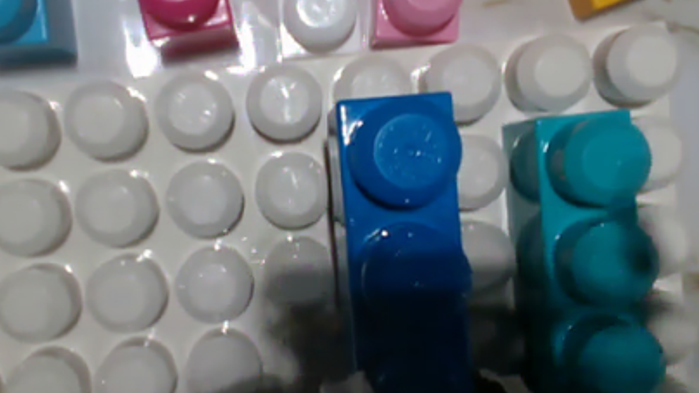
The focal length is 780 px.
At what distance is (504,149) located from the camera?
0.292 m

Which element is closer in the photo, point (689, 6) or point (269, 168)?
point (269, 168)

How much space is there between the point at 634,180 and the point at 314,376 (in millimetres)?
126

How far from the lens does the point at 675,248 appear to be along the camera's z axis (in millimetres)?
294

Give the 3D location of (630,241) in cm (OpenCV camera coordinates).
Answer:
(8.8, 1.4, 25.4)

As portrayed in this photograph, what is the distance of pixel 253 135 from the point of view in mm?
283

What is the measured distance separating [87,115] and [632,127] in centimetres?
17.6

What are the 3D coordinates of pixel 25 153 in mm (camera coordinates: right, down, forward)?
(-112, -15, 264)

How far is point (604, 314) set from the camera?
0.262 m

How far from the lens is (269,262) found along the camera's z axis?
10.86 inches

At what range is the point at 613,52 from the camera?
11.13 inches

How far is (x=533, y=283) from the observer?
0.275 m

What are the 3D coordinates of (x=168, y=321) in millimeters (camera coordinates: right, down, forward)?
(-66, 46, 282)

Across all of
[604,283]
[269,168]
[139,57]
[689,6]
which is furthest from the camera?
[689,6]

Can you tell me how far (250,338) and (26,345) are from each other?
8.0 cm

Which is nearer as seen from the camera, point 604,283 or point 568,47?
point 604,283

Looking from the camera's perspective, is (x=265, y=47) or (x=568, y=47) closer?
(x=568, y=47)

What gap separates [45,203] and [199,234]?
54mm

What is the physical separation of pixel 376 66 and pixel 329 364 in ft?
0.353

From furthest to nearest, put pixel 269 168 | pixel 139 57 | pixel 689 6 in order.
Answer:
pixel 689 6, pixel 139 57, pixel 269 168

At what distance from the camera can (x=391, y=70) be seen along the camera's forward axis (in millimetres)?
277

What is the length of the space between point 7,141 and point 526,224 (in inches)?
7.13

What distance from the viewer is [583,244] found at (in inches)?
9.96
